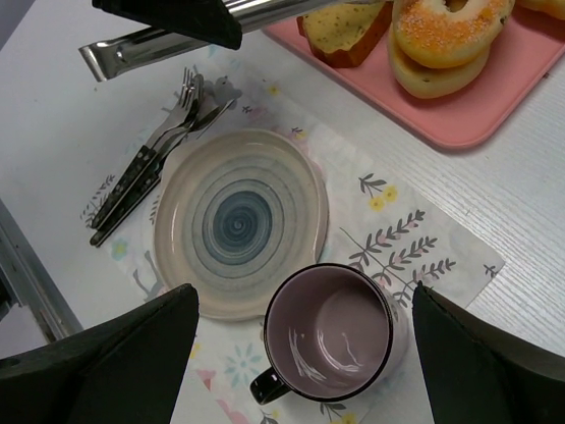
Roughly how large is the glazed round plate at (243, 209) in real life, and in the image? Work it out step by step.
Actual size: about 18.8 cm
Opposite edges: (227, 320), (255, 130)
Size in the image = sqrt((255 - 227)^2 + (320 - 130)^2) = 192 px
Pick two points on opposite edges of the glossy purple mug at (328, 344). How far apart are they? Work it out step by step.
Actual size: about 8.7 cm
Opposite edges: (326, 264), (331, 400)
Size in the image = sqrt((331 - 326)^2 + (400 - 264)^2) = 136 px
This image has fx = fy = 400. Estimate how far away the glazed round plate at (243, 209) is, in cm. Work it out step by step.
Depth = focal length * actual size / size in the image = 400 * 18.8 / 192 = 39.2 cm
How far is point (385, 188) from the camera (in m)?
0.35
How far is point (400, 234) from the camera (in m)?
0.34
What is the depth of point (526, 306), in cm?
29.5
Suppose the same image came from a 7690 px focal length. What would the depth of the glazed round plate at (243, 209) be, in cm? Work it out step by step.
Depth = focal length * actual size / size in the image = 7690 * 18.8 / 192 = 753.0 cm
